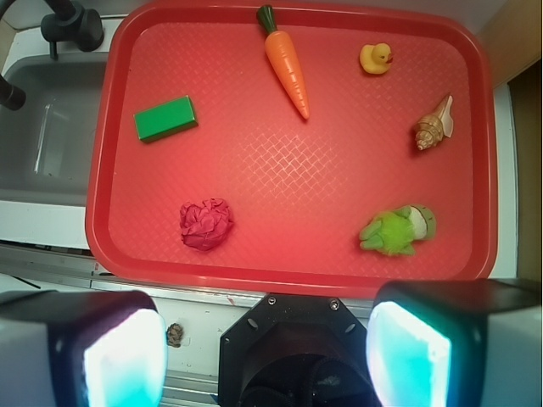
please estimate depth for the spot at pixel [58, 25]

0.29m

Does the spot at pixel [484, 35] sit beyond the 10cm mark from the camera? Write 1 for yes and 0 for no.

1

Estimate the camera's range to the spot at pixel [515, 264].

0.28m

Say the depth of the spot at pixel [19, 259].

0.30m

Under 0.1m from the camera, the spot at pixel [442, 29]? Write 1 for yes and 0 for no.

0

